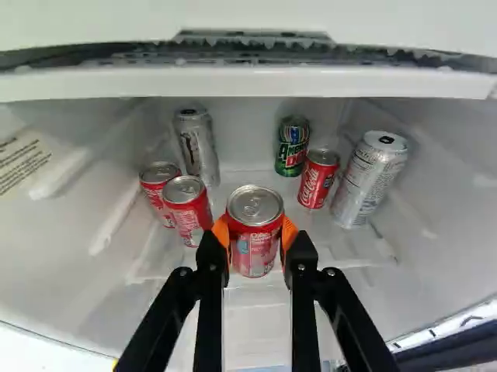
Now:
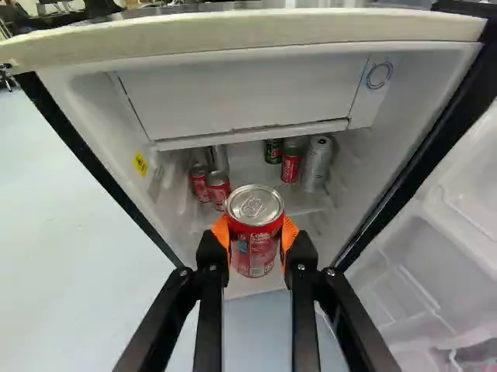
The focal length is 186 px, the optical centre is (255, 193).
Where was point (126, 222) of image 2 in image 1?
hidden
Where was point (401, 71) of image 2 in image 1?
out of view
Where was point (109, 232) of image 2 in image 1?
hidden
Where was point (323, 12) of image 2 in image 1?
out of view
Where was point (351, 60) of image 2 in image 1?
out of view
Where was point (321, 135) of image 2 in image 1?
[381, 129]
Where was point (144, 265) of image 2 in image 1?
hidden
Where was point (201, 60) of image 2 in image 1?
out of view
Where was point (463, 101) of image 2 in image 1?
out of view
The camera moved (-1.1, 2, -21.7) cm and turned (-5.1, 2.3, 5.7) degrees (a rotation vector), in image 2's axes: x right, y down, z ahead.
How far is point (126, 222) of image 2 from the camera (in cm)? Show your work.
Match in image 1: hidden, so can't triangulate
Depth by eye ≈ 96.4 cm
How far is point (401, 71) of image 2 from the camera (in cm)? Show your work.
Match in image 1: out of view, so can't triangulate
Depth by eye ≈ 25.9 cm
